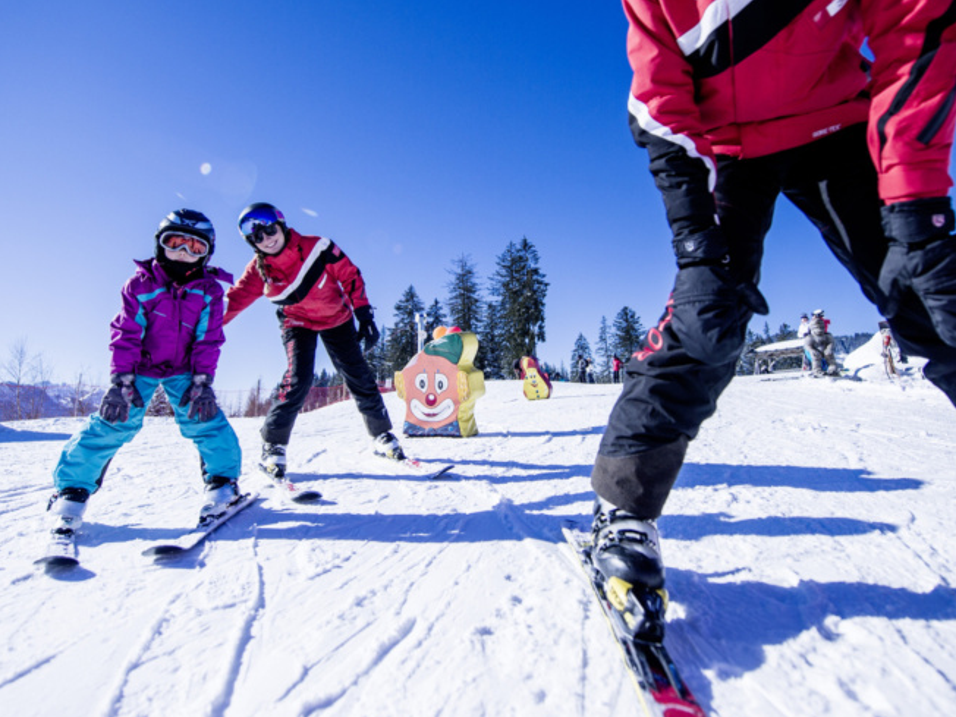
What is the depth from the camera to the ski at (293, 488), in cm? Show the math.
Edges: (270, 477), (321, 498)
True size parallel to the image plane ≈ 33.3 cm
Apparent size = √((321 − 270)² + (498 − 477)²) = 55 px
Focal length ≈ 500 px
Distance from the camera = focal length × true size ÷ apparent size = 500 × 33.3 ÷ 55 = 302.7 cm
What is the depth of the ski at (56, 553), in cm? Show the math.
Edges: (34, 561), (78, 561)
True size parallel to the image plane ≈ 17.4 cm
Apparent size = 78 − 34 = 44 px
Distance from the camera = focal length × true size ÷ apparent size = 500 × 17.4 ÷ 44 = 197.7 cm
